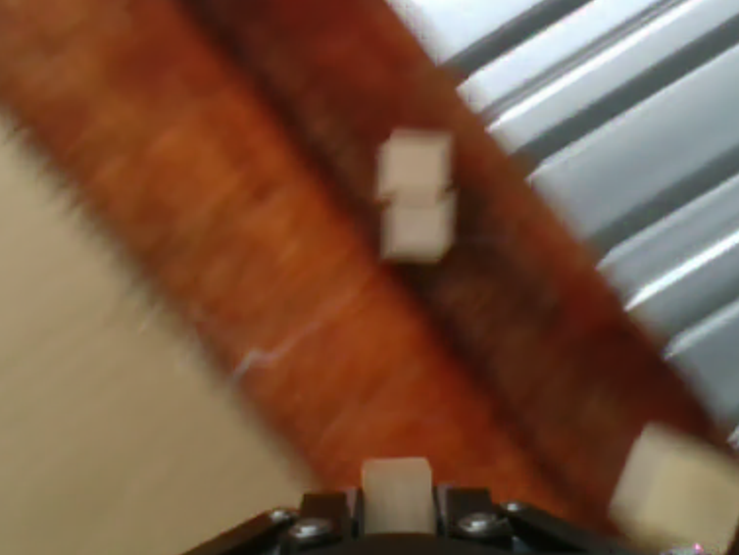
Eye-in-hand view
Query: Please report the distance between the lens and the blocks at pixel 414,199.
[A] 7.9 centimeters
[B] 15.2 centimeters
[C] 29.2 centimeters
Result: [C]
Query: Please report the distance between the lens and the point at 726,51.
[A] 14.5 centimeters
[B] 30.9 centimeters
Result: [B]
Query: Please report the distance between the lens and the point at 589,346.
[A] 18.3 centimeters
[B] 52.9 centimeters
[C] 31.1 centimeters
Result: [C]
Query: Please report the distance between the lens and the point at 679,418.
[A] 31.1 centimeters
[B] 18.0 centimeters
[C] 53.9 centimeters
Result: [A]
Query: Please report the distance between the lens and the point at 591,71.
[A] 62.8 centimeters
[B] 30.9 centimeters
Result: [B]
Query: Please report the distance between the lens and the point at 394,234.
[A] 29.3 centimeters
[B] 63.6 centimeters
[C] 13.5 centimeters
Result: [A]
